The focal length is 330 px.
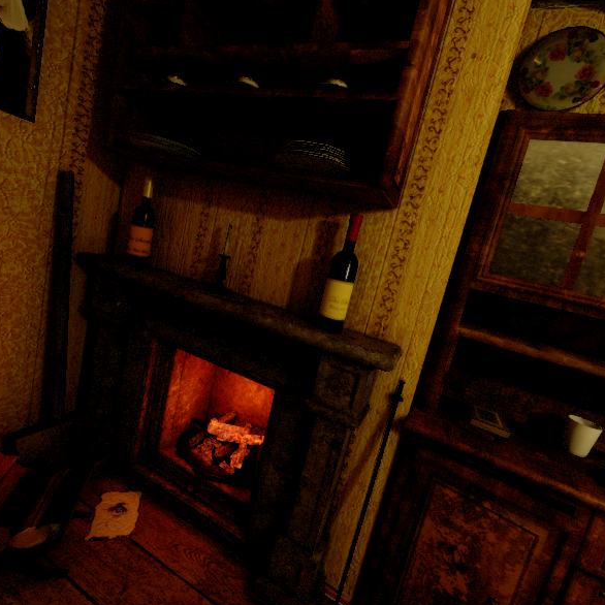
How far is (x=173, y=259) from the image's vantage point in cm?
180

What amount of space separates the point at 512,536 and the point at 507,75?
5.31 feet

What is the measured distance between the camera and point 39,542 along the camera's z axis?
4.48 feet

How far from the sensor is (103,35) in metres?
1.61

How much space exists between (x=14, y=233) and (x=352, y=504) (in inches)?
77.6

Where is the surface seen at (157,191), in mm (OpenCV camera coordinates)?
(-804, -618, 1817)

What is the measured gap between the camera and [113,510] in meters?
1.72

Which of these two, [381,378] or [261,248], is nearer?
[381,378]

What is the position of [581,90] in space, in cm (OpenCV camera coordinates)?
(128, -98, 150)

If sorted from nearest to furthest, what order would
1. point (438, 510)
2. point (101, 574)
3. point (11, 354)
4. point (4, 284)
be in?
point (438, 510) < point (101, 574) < point (4, 284) < point (11, 354)

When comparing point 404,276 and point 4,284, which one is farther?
point 4,284

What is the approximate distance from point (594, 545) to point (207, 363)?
2004mm

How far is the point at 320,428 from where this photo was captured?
1.37 metres

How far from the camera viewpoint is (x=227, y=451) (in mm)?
2017

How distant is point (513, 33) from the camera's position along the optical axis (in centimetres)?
115

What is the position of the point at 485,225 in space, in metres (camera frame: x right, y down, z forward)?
(0.73, -0.31, 1.31)

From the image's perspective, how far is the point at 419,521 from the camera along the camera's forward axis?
134 cm

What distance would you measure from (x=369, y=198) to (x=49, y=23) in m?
1.59

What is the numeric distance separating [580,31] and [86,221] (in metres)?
2.59

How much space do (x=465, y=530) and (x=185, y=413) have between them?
1.66 metres

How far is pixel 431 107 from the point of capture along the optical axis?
126 cm

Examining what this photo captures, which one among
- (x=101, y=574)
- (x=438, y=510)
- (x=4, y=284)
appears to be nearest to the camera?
(x=438, y=510)
